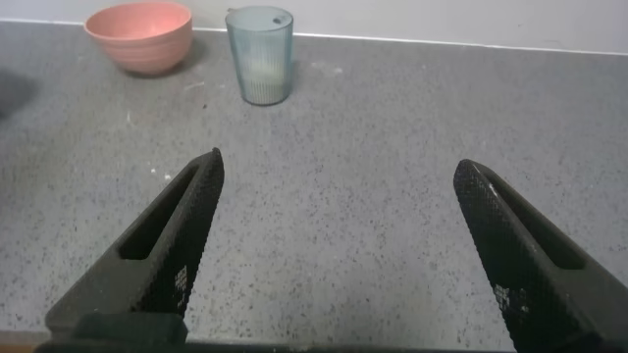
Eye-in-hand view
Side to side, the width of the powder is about 6.4 centimeters.
